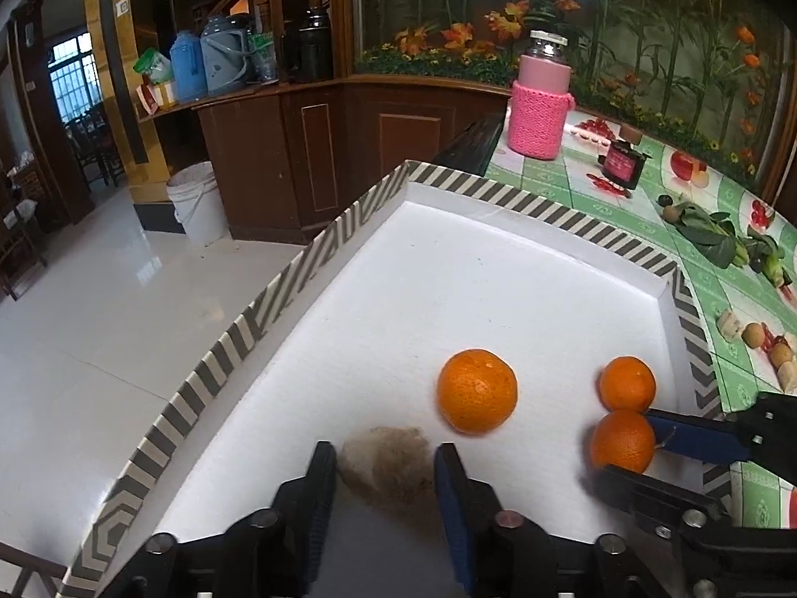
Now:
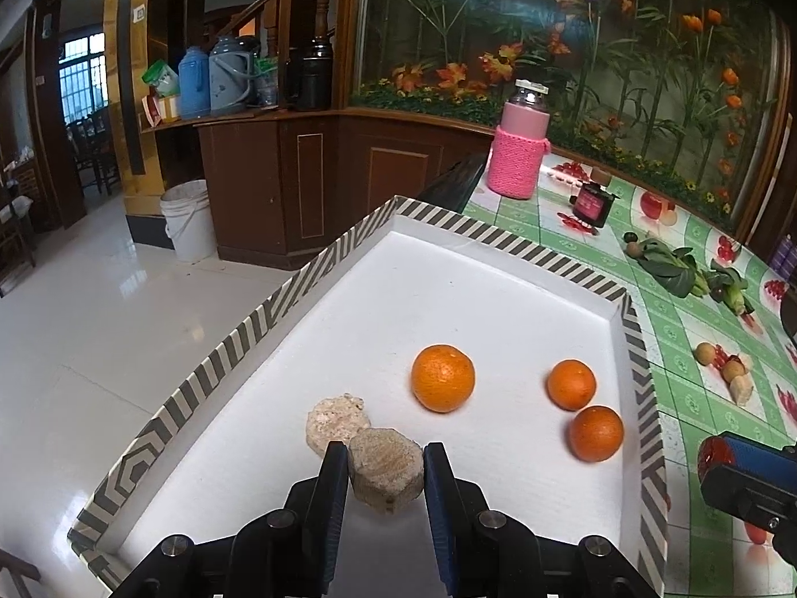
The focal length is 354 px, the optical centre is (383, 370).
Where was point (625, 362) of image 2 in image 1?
[681, 352]
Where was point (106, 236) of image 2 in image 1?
[116, 227]
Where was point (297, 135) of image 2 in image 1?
[301, 107]
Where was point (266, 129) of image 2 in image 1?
[269, 104]
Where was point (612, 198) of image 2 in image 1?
[643, 157]
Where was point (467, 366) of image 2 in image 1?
[508, 379]
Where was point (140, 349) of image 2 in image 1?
[158, 338]
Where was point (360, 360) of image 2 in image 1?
[373, 367]
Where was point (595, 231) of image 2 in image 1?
[628, 193]
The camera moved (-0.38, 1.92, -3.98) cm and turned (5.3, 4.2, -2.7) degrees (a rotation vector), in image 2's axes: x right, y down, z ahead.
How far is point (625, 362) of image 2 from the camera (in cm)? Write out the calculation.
Same point in image 1: (681, 352)
Lens distortion: too large to triangulate
Depth ≈ 21.8 cm
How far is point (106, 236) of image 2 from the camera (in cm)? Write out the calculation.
Same point in image 1: (116, 227)
Lens distortion: too large to triangulate
Depth ≈ 184.7 cm
